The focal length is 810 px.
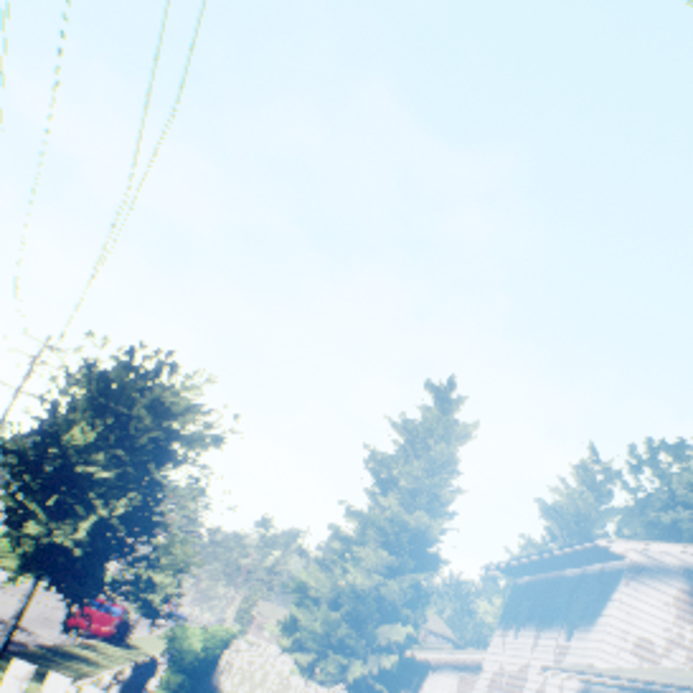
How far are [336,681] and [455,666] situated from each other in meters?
9.21

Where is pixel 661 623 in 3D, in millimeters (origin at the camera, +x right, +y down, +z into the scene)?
(8330, 7308, 19661)

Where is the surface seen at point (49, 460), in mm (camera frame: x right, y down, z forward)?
(-5258, 2227, 15793)

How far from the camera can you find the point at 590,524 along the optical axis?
162 feet

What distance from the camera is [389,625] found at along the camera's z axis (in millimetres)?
46034

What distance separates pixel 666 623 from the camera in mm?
19679

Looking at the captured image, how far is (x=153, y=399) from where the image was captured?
58.0ft

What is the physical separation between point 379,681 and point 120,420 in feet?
114

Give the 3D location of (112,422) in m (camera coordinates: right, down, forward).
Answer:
(-4.53, 1.69, 17.34)

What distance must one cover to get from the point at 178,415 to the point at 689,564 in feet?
44.6

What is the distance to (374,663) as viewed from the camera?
4508cm

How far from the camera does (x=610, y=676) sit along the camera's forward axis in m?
15.1

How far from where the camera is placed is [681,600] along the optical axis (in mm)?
19920

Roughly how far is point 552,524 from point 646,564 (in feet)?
96.6

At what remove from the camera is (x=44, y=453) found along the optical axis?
1606 cm

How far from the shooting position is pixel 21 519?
16222 millimetres
